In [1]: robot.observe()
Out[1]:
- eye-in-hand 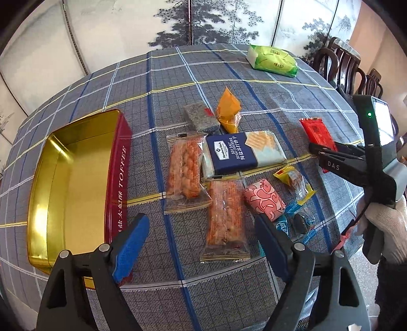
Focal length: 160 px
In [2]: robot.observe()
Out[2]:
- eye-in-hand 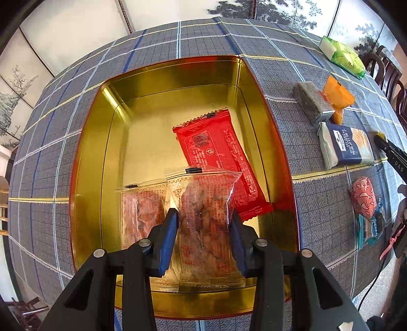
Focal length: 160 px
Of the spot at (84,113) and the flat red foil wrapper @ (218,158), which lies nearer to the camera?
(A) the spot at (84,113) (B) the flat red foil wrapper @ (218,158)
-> B
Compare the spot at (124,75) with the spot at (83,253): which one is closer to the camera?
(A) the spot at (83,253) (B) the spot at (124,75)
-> A
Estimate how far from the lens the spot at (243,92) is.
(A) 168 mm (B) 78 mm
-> A
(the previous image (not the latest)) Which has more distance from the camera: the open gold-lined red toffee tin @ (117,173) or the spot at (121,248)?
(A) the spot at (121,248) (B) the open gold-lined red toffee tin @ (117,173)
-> B
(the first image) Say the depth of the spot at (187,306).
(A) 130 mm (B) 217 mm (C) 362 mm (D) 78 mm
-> A
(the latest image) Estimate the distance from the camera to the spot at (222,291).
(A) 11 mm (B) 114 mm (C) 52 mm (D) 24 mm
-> B
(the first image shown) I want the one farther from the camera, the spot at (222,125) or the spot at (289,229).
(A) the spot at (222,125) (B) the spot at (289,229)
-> A
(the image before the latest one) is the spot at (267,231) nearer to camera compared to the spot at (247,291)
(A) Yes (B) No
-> A
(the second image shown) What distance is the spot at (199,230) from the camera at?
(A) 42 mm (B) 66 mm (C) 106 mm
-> C
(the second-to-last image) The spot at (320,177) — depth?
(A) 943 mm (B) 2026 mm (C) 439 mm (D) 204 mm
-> D
